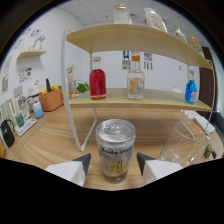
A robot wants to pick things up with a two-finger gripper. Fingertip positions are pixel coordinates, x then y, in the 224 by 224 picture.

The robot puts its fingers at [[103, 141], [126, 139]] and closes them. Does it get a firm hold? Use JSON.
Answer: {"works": false, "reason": "too_narrow"}

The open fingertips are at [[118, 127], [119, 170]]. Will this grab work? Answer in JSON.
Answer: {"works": true}

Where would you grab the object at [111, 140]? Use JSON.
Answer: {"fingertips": [[91, 143], [140, 143]]}

